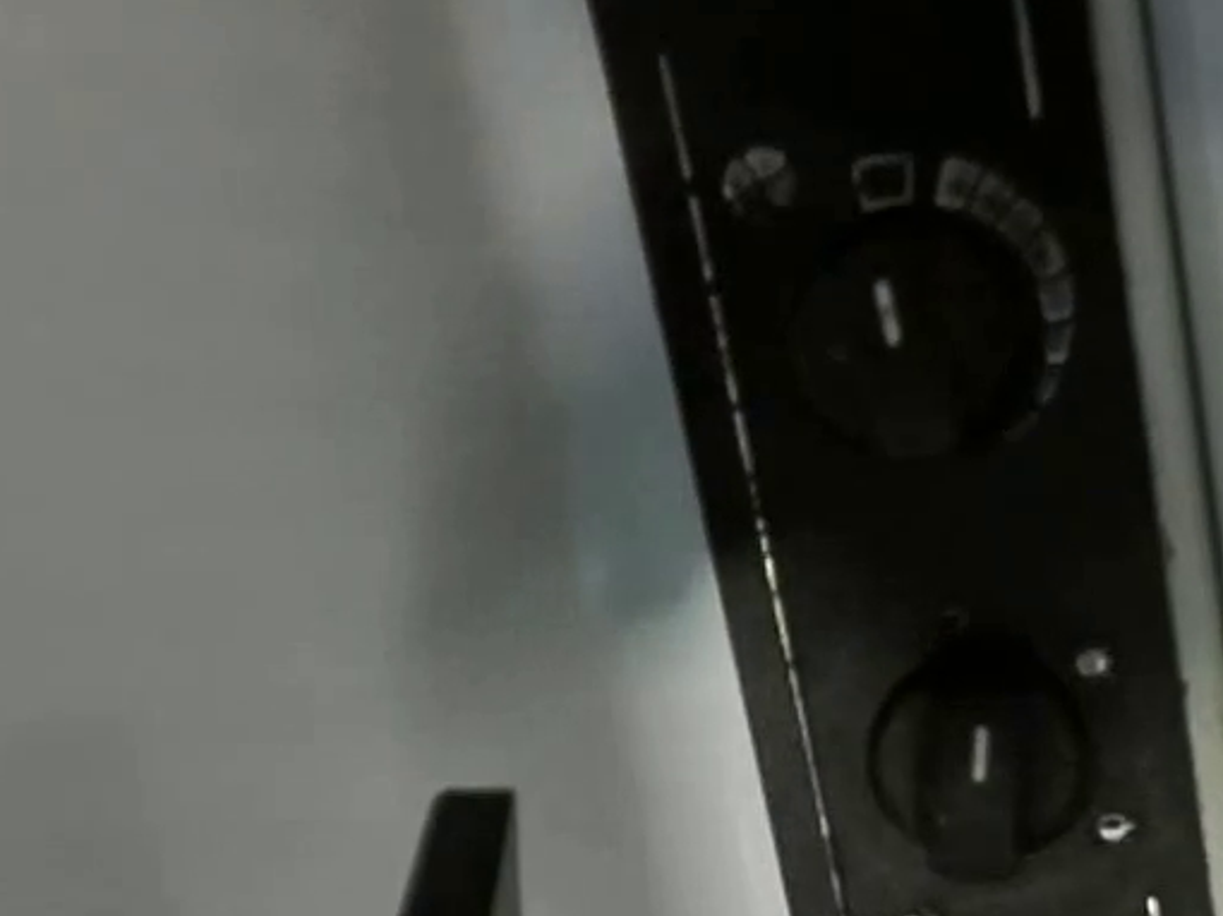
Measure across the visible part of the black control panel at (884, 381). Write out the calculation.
Actual size ≈ 4.9 cm
Opposite edges: (682, 414), (1130, 341)
Apparent size = √((1130 − 682)² + (414 − 341)²) = 454 px
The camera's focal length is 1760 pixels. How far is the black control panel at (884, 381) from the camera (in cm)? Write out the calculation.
Distance from the camera = focal length × actual size ÷ apparent size = 1760 × 4.9 ÷ 454 = 19.0 cm
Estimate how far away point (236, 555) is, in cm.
16.3
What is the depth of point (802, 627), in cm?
20.2
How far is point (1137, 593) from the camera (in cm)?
19.8
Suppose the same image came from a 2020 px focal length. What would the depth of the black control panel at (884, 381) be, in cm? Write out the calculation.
Distance from the camera = focal length × actual size ÷ apparent size = 2020 × 4.9 ÷ 454 = 21.8 cm
